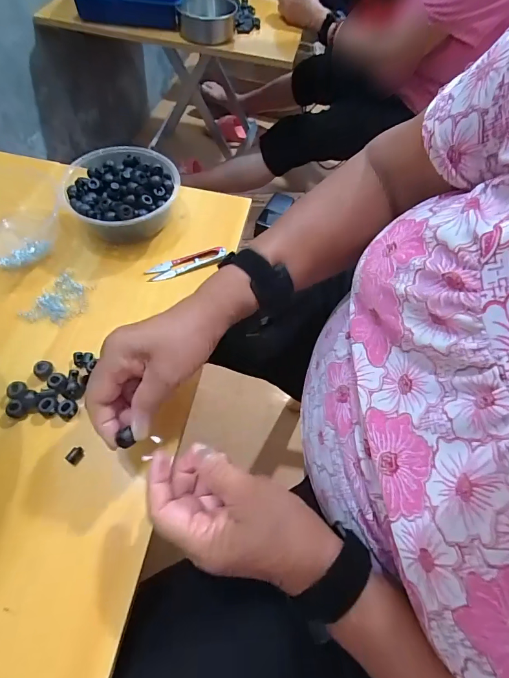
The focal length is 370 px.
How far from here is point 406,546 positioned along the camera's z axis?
21.9 cm

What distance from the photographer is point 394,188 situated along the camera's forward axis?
1.007 feet

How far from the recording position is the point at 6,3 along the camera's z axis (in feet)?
2.275

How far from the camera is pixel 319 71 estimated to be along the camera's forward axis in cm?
108.2

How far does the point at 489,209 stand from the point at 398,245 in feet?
0.179

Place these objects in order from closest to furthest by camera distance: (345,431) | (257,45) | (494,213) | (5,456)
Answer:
(494,213)
(345,431)
(5,456)
(257,45)

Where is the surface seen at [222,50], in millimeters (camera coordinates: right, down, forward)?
(-71, -647, 768)

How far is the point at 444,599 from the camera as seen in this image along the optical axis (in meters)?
0.196

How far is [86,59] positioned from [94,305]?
117.7 cm

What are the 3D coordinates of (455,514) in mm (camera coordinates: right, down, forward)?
(99, 85, 195)

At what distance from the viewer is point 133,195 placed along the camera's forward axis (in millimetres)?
434

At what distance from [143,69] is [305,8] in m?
0.679

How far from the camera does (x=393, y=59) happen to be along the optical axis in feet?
2.886

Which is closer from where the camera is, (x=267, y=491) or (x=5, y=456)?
(x=267, y=491)

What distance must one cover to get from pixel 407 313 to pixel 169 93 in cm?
185.1

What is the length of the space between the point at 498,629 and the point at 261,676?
241 mm

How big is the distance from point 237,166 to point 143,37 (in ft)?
1.228

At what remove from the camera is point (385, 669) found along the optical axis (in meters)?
0.237

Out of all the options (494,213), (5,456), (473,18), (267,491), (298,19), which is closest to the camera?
(494,213)

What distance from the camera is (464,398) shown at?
0.203 m

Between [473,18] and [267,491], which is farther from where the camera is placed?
[473,18]

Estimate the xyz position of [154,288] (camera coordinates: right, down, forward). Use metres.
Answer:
(-0.123, -0.064, 0.447)
